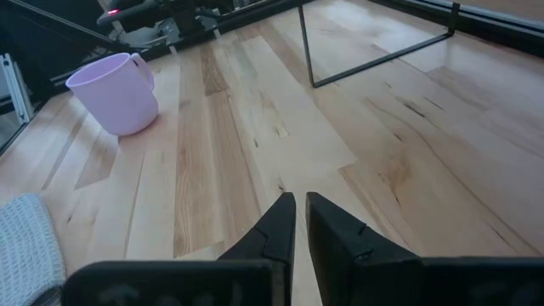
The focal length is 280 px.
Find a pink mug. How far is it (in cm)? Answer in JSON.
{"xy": [112, 84], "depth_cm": 34.3}
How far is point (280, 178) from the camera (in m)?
0.257
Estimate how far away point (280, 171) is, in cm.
26.2
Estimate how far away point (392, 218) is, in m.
0.198
